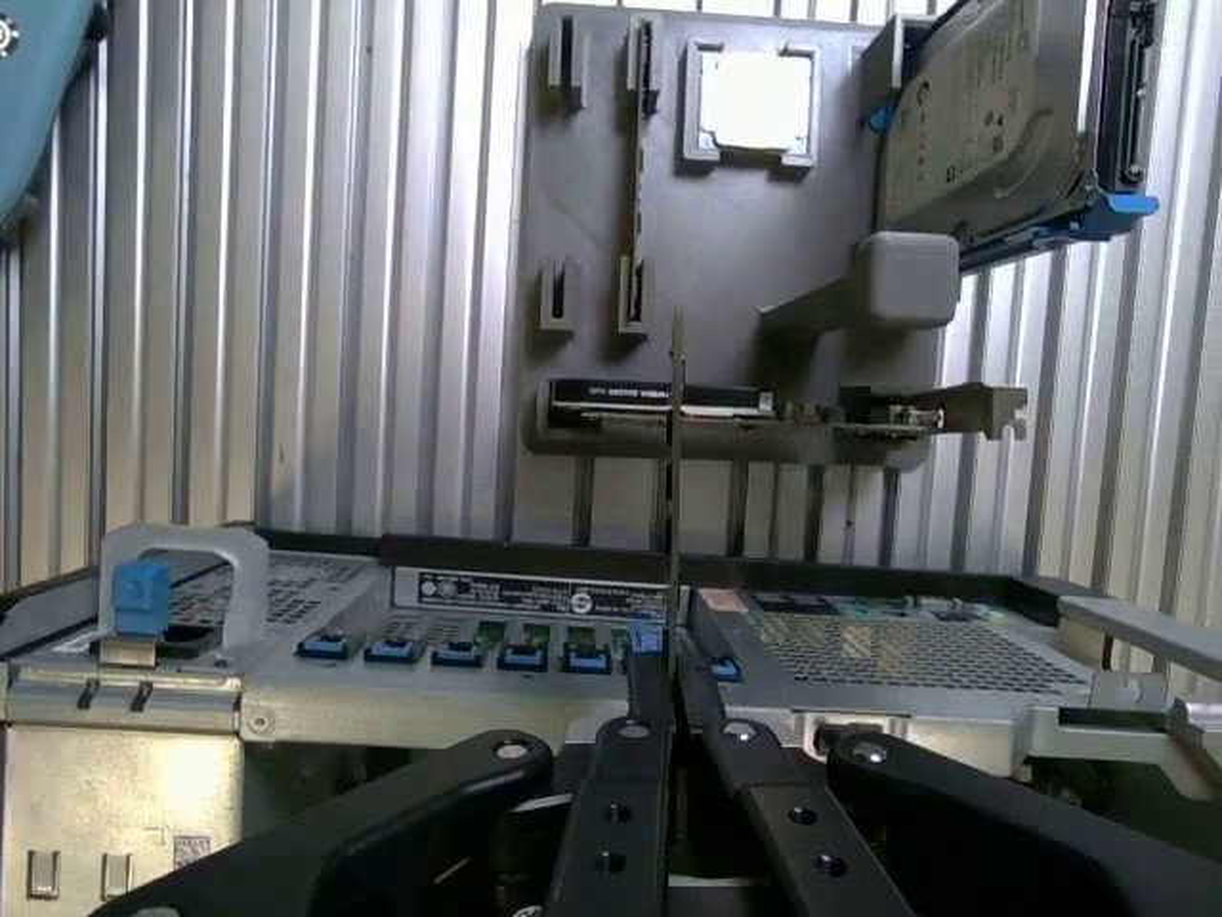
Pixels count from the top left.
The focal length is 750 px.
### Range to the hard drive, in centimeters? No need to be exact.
About 26 cm.

